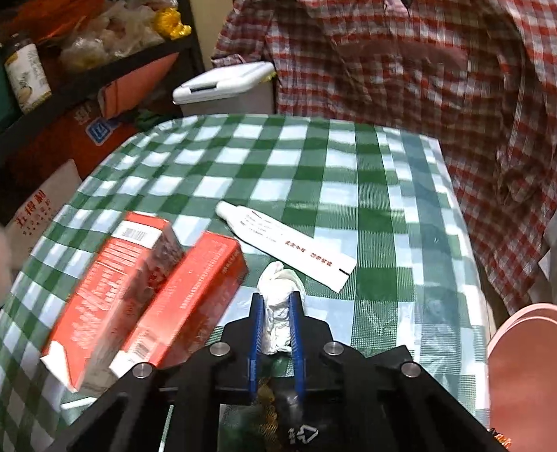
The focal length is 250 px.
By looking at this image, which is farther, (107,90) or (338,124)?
(107,90)

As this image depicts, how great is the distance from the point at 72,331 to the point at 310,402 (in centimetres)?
12.7

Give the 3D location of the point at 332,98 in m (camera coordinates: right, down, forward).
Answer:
(0.143, -0.340, 0.598)

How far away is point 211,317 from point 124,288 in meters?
0.053

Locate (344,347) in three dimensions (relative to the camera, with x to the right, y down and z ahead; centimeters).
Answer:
(2.3, 4.1, 7.7)

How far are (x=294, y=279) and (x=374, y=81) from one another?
1.771 ft

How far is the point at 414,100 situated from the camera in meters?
0.429

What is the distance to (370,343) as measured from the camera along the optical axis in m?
0.126

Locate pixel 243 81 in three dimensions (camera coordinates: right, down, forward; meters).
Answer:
(-0.070, -0.293, 0.449)

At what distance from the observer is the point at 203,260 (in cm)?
14.0

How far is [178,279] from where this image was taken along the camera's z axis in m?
0.132

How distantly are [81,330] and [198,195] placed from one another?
164 millimetres

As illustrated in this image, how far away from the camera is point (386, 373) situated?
0.067 meters

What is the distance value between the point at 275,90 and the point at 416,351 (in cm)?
65.9

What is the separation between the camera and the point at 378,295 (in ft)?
0.480

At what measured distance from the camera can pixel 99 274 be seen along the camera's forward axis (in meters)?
0.121

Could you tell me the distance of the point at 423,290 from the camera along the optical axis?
0.142 m

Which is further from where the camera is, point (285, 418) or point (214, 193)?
point (214, 193)

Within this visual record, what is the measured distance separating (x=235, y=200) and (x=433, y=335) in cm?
18.8

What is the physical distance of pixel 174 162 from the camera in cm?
28.8

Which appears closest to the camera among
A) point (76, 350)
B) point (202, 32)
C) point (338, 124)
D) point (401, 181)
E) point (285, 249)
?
point (76, 350)

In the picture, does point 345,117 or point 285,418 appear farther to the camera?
point 345,117

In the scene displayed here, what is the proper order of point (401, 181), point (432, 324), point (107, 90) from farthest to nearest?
1. point (107, 90)
2. point (401, 181)
3. point (432, 324)
